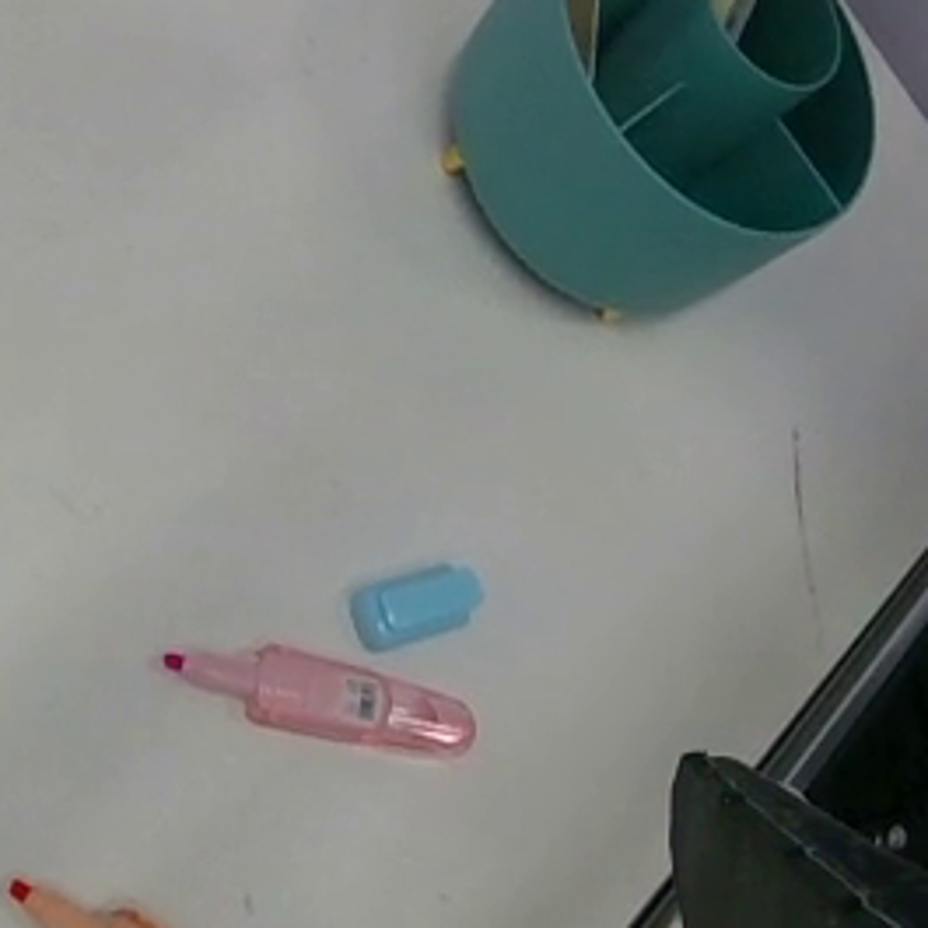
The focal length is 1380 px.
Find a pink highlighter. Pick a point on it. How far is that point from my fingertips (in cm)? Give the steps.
Where the fingertips would meet: pixel (290, 776), depth ≈ 14.9 cm
Pink highlighter: pixel (295, 695), depth ≈ 45.4 cm
Ahead = object depth - fingertip depth = 45.4 - 14.9 = 30.5 cm
Right of the fingertips ≈ -1.1 cm
Down from the fingertips ≈ 0.7 cm
Distance = √(ahead² + right² + down²) = √(30.5² + (-1.1)² + 0.7²) = 30.5 cm
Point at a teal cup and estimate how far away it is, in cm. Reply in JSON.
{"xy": [653, 180], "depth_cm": 46.6}
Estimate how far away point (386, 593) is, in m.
0.476
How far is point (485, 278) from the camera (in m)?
0.544
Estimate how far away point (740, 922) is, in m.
0.124
